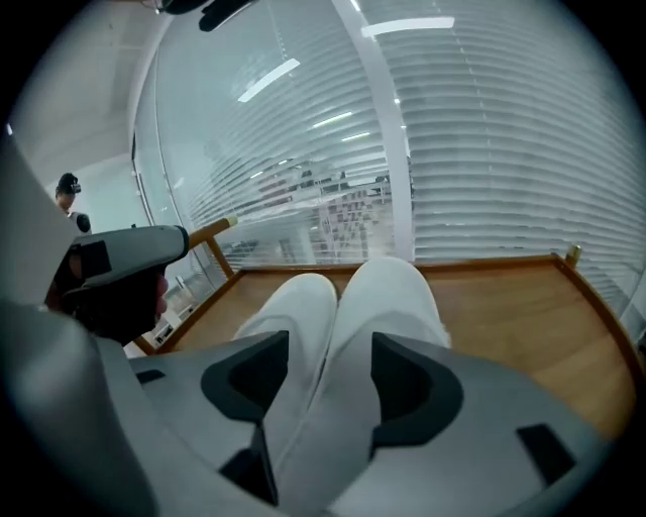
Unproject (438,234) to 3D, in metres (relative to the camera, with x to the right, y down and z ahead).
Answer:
(0.217, -0.050, 0.254)

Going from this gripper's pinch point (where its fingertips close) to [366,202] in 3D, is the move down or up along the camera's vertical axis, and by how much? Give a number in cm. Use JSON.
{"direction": "up", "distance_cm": 17.2}

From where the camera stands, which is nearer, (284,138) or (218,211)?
(284,138)

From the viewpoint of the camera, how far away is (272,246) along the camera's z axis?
0.486m

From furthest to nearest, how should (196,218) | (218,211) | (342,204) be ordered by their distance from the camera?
(196,218) → (218,211) → (342,204)

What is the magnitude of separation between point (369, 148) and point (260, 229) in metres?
0.385

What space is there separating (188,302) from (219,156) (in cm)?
146.9

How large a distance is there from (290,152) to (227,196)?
295 mm

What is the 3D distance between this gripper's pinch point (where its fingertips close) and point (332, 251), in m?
0.296

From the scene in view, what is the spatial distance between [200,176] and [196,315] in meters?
0.552

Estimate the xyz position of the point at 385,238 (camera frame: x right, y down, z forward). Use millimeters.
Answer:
(126, -47, 313)

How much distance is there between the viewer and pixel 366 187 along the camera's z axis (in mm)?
278

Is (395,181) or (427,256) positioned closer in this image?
(395,181)

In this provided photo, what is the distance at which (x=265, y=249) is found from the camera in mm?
508

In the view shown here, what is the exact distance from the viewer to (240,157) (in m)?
0.349

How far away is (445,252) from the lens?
0.263 meters

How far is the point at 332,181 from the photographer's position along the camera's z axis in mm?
301

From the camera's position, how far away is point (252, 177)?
1.216 feet

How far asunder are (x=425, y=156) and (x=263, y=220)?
434mm

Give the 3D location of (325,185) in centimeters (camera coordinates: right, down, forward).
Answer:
(-0.2, -16.4, 31.1)

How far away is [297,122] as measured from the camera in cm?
25.7

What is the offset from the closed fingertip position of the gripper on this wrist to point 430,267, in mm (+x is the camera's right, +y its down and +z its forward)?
(157, -44, 88)

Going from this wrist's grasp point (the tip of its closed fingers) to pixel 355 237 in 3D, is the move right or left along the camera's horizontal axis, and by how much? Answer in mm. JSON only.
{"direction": "right", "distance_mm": 74}

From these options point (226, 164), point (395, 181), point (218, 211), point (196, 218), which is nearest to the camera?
point (395, 181)

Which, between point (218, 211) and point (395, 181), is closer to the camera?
point (395, 181)

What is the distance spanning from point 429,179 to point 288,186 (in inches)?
12.07

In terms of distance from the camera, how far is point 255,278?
0.301 metres
